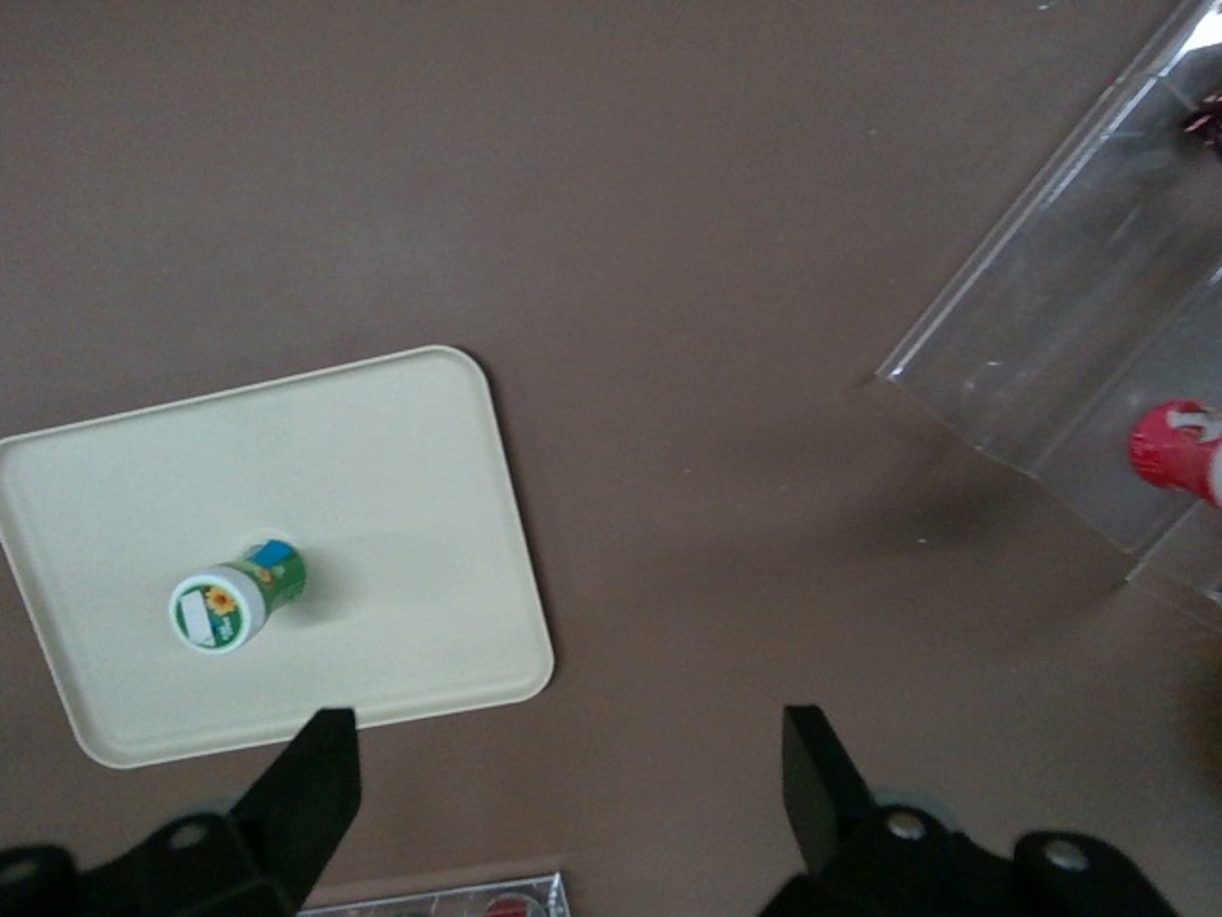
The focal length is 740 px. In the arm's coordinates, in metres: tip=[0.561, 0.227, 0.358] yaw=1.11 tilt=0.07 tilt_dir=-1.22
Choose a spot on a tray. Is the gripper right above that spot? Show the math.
Tray: at (382, 495)
Spot straight below the gripper: (632, 442)
Gap right in the image ≈ -0.180 m
Gap up in the image ≈ -0.035 m
Image right, in the arm's axes = (cos(yaw), sin(yaw)) = (cos(1.11), sin(1.11)) = (0.445, 0.896)
Image up, in the arm's axes = (-sin(yaw), cos(yaw)) = (-0.896, 0.445)
Move = gap right × image right + gap up × image up = -0.180 × (0.445, 0.896) + (-0.035) × (-0.896, 0.445) = (-0.049, -0.177) m
New position = tip + move = (0.561, 0.227) + (-0.049, -0.177) = (0.512, 0.050) m
Distance to move = √((-0.049)² + (-0.177)²) = 0.184 m
Lined up (within 0.02 m)? 0.184 ≥ 0.02, so no
